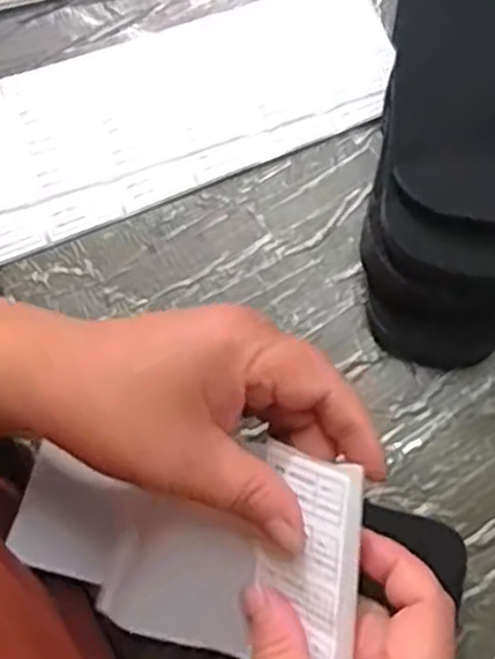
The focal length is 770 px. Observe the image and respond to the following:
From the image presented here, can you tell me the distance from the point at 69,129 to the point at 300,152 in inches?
5.15

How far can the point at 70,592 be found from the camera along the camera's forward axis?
0.390 meters

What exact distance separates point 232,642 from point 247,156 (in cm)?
24.3

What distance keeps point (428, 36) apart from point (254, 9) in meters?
0.129

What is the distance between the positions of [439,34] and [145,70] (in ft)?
0.571

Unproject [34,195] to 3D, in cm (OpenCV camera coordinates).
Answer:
(-11.5, -7.5, 42.7)

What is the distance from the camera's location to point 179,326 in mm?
284

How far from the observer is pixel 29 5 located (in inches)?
17.84

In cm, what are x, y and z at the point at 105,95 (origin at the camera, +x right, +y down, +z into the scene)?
(-8.2, -13.7, 44.0)

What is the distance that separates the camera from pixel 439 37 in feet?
1.205

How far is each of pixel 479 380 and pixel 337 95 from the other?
0.179 m

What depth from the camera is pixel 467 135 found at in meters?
0.357

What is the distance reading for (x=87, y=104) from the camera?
1.440 feet

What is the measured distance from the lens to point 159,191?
429 mm

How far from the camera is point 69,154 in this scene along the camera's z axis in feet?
1.420

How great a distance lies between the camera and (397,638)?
277 mm

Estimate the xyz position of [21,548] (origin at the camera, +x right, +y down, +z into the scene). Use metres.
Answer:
(-0.103, 0.098, 0.392)
